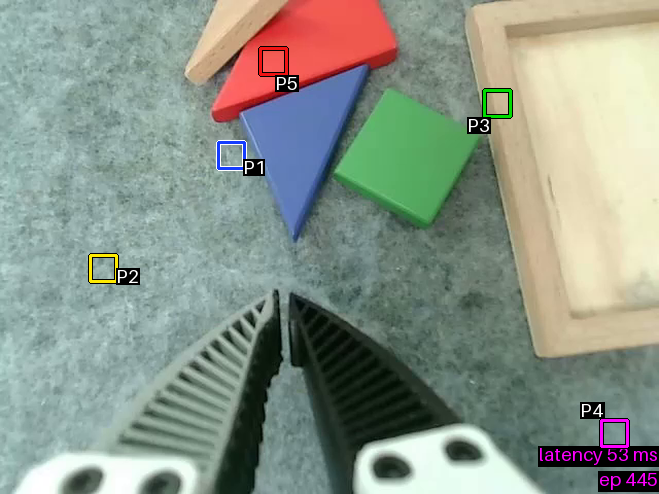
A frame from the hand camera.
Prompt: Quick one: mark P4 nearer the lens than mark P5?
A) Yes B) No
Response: A

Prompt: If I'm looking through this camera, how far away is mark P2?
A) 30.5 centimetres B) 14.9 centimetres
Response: B

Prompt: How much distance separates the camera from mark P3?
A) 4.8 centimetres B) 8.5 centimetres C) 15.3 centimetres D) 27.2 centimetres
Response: C

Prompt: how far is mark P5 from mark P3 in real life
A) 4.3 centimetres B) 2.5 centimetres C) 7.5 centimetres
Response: C

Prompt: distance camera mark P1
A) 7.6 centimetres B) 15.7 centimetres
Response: B

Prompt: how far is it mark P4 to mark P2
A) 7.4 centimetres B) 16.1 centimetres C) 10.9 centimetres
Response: B

